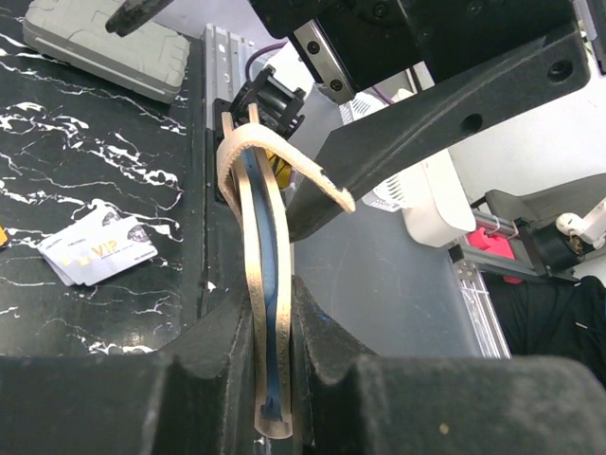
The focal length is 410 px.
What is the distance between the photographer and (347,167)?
15.5 cm

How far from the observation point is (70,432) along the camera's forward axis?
0.094 ft

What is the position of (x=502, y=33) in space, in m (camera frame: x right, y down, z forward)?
(0.073, -0.071, 0.155)

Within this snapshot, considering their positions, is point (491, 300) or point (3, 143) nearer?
point (3, 143)

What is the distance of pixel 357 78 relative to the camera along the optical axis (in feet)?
0.641

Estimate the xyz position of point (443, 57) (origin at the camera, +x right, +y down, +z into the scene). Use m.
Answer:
(0.055, -0.067, 0.165)

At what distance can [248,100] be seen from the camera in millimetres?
505

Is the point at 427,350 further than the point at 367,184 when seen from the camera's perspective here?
Yes

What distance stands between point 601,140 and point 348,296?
79.09 inches

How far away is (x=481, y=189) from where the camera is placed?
2.385 metres

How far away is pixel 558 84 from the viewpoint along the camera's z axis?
0.149 m

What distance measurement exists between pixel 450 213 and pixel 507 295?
332 mm

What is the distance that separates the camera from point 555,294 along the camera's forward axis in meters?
0.952

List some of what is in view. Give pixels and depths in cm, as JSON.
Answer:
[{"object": "blue card", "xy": [262, 246], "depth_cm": 11.0}]

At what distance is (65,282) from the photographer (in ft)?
1.287

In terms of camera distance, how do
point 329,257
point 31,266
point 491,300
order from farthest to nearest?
point 491,300 → point 329,257 → point 31,266

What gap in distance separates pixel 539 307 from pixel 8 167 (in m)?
1.011

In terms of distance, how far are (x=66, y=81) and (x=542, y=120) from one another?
2369 mm
